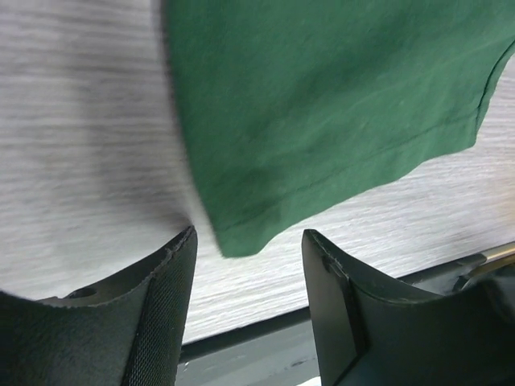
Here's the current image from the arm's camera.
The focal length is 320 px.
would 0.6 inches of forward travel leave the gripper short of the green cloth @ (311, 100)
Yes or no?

yes

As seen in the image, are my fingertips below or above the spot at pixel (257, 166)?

below

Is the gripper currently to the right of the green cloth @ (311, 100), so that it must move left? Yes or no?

no

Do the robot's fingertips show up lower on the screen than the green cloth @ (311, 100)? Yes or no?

yes

